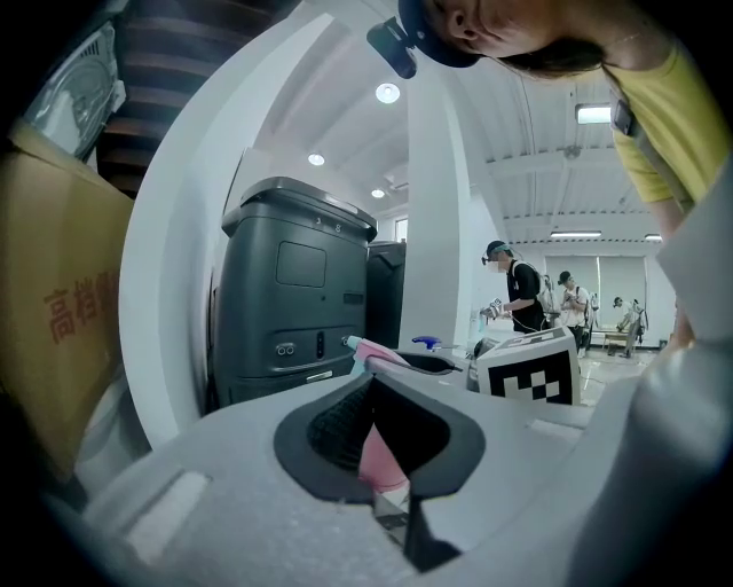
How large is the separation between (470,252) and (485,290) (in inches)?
194.34

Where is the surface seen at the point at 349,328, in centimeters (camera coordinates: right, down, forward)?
(-7.2, 14.1, 64.2)

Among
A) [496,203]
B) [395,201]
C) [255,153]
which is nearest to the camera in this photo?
[255,153]

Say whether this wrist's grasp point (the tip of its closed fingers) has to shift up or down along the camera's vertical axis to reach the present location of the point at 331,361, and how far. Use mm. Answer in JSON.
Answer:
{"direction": "down", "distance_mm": 198}

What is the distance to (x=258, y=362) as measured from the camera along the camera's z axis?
412 millimetres

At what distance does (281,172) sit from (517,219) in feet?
21.225

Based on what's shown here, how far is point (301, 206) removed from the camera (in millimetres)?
474

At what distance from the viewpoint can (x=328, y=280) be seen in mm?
557

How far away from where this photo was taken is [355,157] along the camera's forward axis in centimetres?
458.8

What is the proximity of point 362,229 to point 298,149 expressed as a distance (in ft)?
19.914

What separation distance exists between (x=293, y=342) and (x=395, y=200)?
7.196 meters

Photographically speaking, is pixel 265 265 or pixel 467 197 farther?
pixel 467 197

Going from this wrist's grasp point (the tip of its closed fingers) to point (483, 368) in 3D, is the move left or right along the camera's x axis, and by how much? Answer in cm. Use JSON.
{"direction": "right", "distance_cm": 6.3}

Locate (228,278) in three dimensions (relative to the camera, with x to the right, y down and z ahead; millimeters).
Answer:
(-405, -38, 418)

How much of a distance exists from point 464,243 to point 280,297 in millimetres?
663

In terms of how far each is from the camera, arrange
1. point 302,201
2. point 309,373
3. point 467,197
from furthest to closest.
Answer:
point 467,197 > point 309,373 > point 302,201

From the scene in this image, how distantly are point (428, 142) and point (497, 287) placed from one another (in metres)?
5.010

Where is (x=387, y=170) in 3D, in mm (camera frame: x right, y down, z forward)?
(615, -4000, 5024)

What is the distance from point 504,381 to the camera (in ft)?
0.269

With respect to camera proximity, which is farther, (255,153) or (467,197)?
(255,153)

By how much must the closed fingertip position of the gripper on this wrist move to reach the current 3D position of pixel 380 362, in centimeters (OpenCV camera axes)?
(0.4, 2.2, 6.3)

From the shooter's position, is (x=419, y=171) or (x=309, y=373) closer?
(x=309, y=373)

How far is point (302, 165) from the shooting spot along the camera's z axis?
4734 millimetres

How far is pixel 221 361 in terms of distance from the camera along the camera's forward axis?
0.430 m

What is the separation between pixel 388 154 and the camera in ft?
14.074

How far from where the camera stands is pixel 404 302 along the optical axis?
72.8 centimetres

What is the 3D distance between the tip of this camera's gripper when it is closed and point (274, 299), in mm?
423
